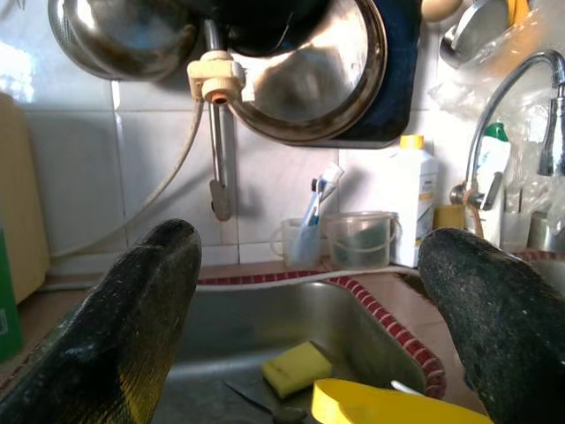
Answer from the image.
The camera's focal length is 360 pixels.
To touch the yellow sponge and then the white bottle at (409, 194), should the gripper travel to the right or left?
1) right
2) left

1

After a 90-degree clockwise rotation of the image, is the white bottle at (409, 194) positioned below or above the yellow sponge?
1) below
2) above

1

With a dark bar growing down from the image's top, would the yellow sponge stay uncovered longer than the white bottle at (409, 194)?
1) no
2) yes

2

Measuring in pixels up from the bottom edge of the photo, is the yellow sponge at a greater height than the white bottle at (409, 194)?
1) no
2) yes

1

